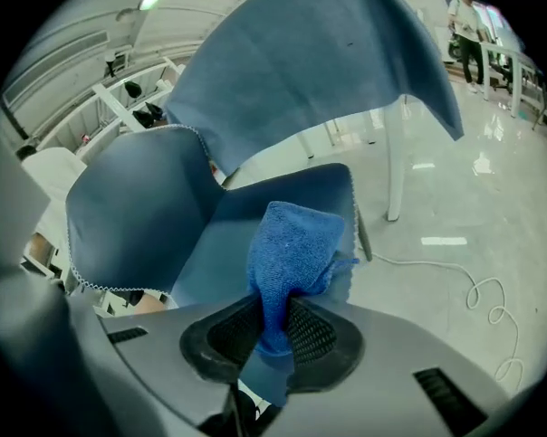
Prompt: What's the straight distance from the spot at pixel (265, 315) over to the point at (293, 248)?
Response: 5.8 centimetres.

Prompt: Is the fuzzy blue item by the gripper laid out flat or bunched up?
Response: Bunched up

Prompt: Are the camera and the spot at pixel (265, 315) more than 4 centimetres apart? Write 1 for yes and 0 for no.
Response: 1

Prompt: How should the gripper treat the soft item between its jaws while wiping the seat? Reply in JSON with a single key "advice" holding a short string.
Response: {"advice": "Keep a firm pinch on the fabric so it does not slip out, and press lightly so the hard jaw tips do not scrape the seat."}

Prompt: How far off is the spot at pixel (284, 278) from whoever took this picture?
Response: 9.5 centimetres.

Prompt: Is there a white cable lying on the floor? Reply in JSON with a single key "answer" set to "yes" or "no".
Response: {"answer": "yes"}

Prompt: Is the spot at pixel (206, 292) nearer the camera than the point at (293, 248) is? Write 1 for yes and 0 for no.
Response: 0

